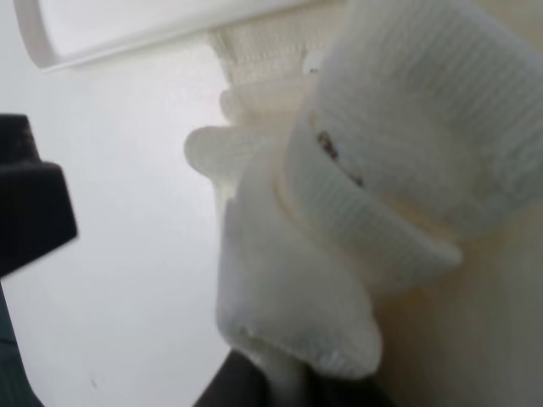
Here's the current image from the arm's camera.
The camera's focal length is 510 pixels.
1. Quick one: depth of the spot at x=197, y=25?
roughly 20.5 centimeters
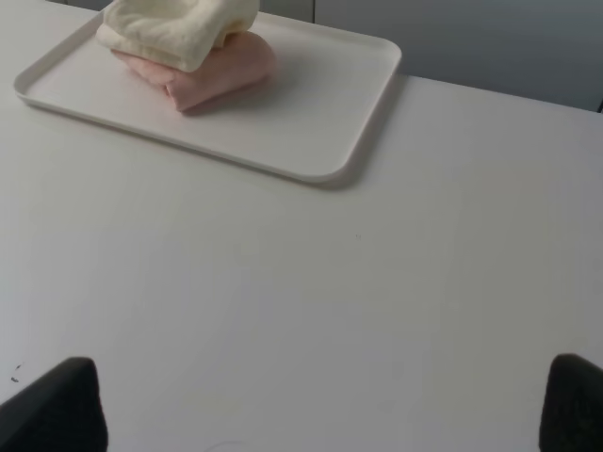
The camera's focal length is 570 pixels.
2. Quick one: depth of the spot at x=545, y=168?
roughly 54.6 centimeters
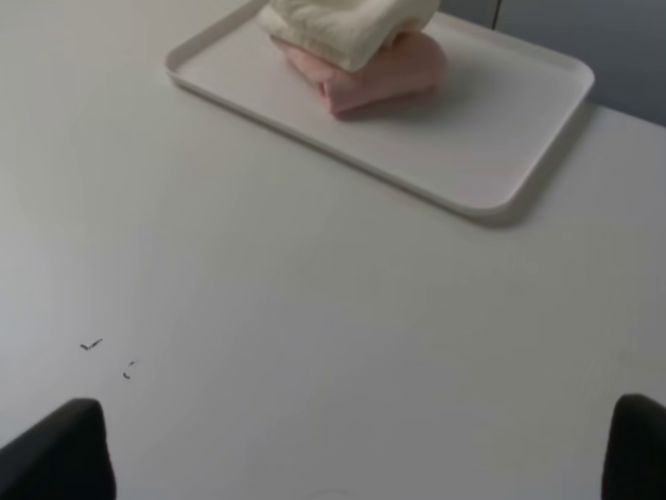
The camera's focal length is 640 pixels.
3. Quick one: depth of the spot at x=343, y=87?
roughly 58.4 centimeters
